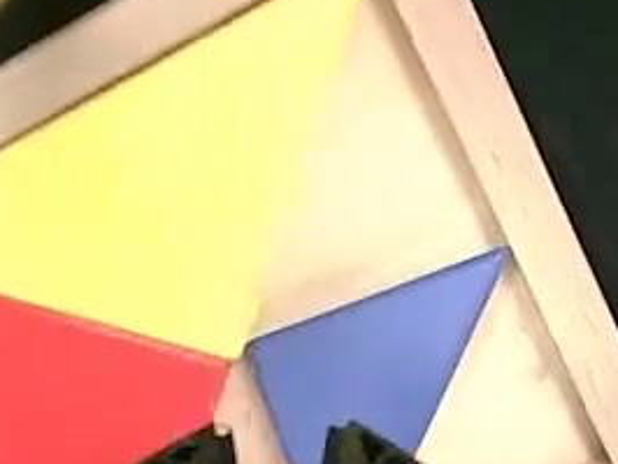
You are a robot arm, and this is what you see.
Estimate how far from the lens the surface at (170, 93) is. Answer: It's about 177 millimeters away.
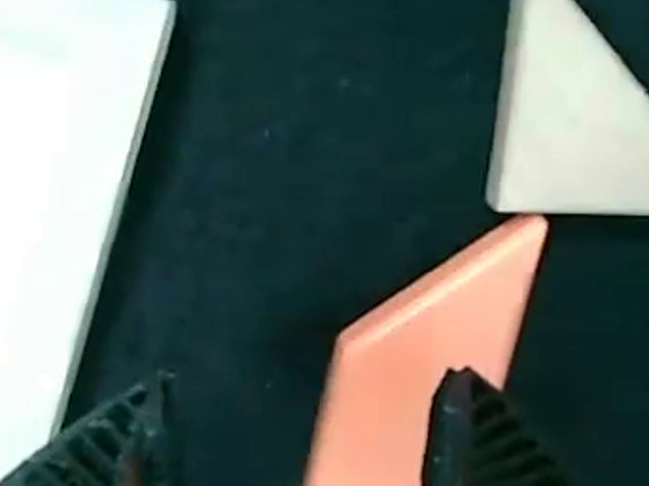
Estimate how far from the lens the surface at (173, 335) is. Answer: It's about 140 millimeters away.
